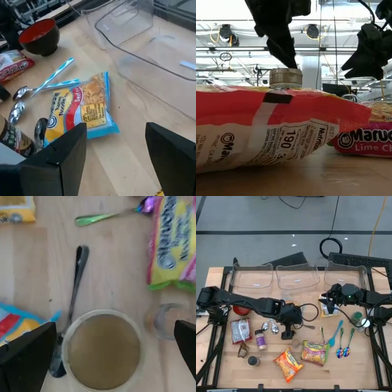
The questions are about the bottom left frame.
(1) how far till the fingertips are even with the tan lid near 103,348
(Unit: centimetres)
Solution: 0.7 centimetres
